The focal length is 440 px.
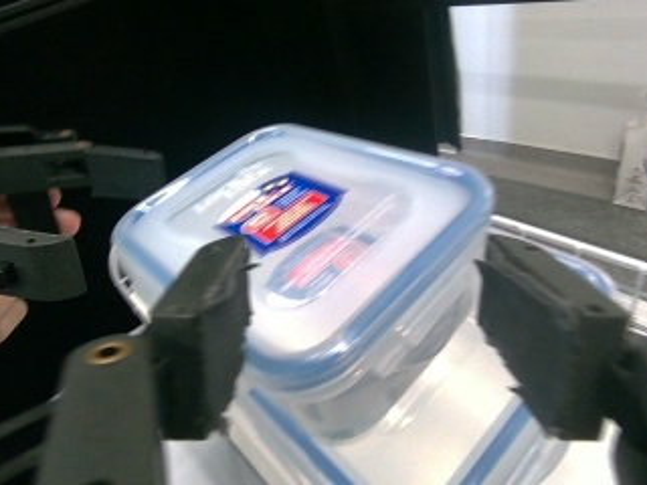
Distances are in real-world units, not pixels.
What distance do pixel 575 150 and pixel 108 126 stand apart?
1.498m

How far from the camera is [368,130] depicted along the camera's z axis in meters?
1.558

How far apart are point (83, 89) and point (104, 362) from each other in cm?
110.4

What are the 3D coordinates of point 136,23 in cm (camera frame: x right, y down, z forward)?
(-42.9, -50.3, 100.7)

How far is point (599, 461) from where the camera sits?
0.336 meters

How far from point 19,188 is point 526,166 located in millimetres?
1773

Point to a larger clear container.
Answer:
[427, 425]

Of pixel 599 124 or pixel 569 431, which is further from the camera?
pixel 599 124

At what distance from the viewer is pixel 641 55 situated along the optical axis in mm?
1234

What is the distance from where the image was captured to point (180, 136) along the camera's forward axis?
3.813 feet

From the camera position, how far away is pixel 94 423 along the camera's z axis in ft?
0.180

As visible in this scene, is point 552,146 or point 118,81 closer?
point 118,81

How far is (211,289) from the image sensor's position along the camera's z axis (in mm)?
80

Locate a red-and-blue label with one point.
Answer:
(284, 213)

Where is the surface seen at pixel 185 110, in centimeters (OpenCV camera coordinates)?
(-36.0, -34.5, 114.7)

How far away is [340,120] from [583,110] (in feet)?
2.652

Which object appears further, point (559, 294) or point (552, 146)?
point (552, 146)

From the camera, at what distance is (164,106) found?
3.647 ft

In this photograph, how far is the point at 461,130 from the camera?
74.59 inches
